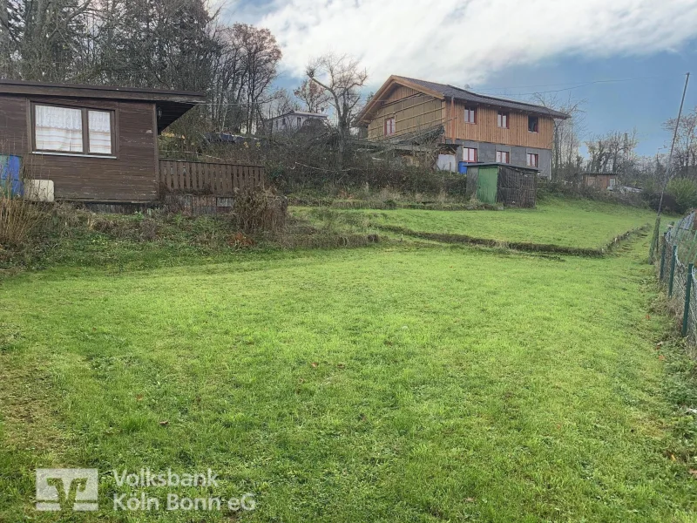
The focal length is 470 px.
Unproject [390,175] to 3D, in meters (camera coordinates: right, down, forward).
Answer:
(2.39, -4.86, 26.72)

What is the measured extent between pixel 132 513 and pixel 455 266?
10187mm

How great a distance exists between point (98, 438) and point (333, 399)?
1.96 metres

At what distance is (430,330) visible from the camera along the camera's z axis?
648cm

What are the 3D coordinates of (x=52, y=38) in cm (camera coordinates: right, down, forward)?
(-1412, -1063, 2252)

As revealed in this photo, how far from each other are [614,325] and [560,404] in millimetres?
3609

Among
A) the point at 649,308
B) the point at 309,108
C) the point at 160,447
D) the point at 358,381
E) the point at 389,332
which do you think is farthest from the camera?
the point at 309,108

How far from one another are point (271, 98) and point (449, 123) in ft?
47.5

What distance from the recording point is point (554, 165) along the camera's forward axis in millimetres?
46344

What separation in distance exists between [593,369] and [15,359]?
6.21m

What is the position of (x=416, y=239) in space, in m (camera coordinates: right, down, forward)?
(2.42, -0.78, 16.66)

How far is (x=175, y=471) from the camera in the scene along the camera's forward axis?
3.35 metres

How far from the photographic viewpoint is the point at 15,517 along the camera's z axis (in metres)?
2.78

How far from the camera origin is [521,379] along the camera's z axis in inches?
196

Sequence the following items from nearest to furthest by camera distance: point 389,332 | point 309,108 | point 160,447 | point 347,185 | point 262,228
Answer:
point 160,447, point 389,332, point 262,228, point 347,185, point 309,108

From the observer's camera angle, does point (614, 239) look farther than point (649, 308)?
Yes

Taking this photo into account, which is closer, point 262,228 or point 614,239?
point 262,228

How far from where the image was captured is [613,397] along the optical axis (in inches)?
183

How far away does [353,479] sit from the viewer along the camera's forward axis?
3326 millimetres

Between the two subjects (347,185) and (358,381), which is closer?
(358,381)

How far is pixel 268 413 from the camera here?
4.15 meters

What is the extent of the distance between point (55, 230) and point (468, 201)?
846 inches

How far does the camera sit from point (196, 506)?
304cm
